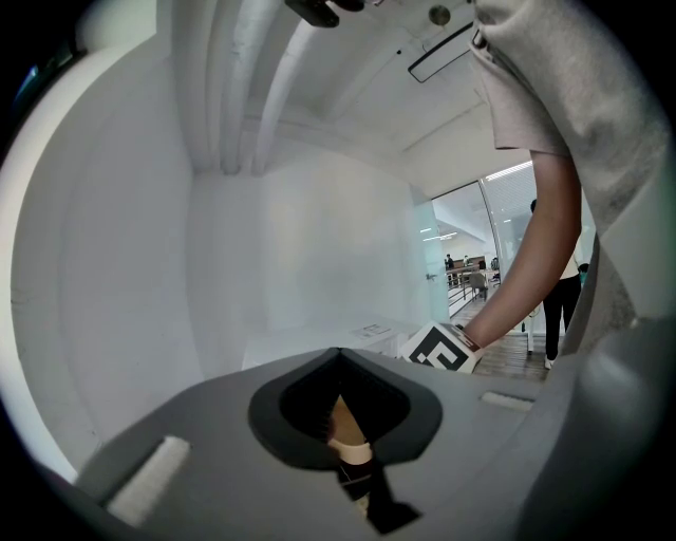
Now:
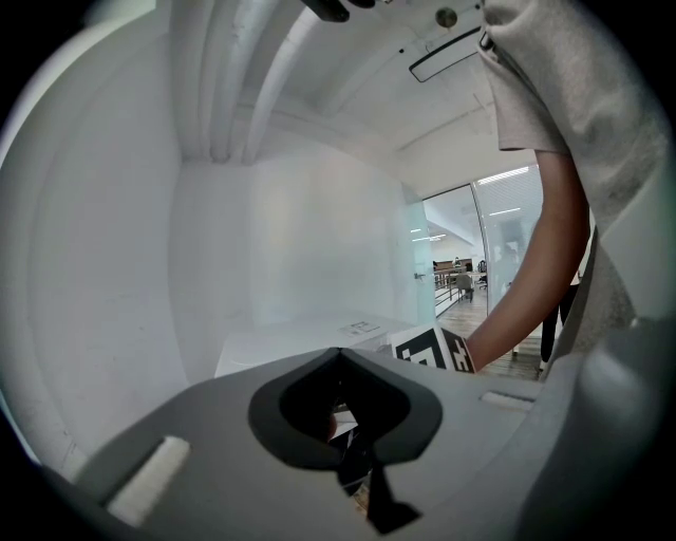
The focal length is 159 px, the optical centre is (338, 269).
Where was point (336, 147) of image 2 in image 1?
[342, 152]
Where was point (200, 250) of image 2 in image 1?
[215, 259]
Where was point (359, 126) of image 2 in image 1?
[363, 129]
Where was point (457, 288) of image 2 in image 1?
[471, 287]
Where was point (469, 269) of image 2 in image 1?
[482, 267]
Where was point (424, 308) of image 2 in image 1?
[437, 308]
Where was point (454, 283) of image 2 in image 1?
[468, 282]
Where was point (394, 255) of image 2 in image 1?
[405, 256]
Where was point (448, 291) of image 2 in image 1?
[461, 290]
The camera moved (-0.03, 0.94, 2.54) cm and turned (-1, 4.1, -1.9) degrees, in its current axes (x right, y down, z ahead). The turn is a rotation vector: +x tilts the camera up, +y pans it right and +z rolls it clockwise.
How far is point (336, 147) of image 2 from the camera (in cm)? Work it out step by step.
Same point in image 1: (342, 152)
Lens distortion: too large to triangulate
Depth by eye ≈ 146.6 cm
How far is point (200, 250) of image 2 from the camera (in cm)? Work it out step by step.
Same point in image 1: (215, 259)
Lens distortion: too large to triangulate
Depth by eye ≈ 81.8 cm
